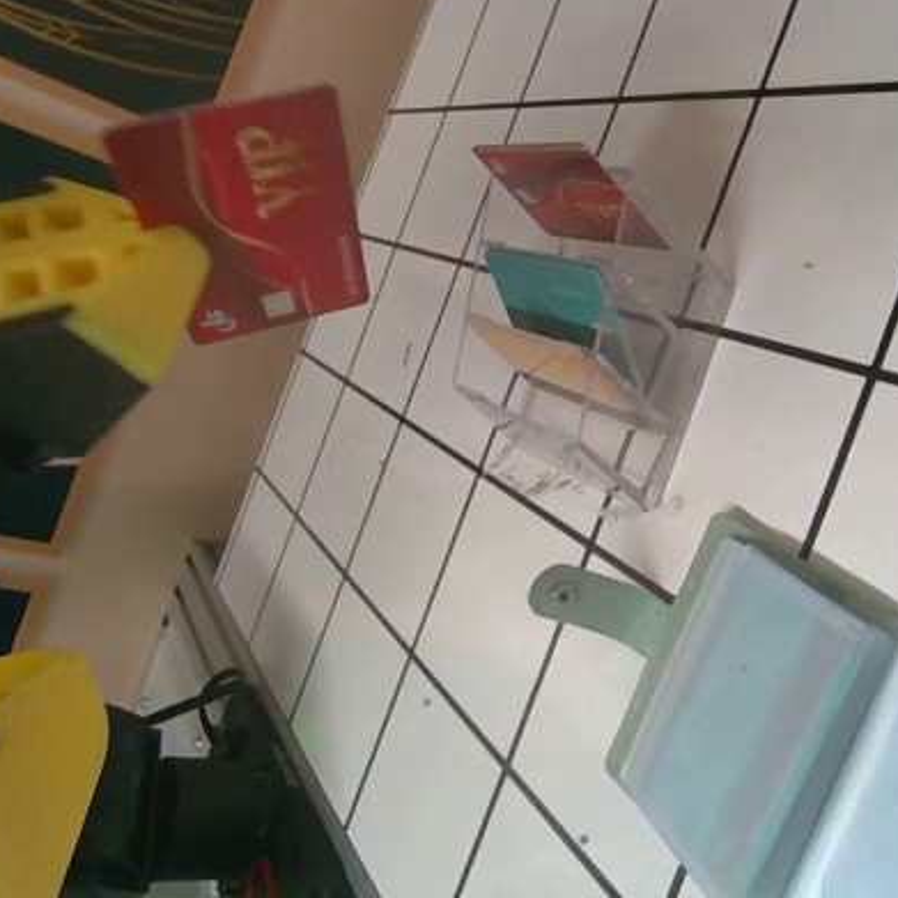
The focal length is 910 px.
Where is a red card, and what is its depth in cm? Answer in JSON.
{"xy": [253, 175], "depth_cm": 23.1}
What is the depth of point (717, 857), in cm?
27.0
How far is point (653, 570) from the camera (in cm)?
34.4
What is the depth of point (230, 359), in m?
0.756
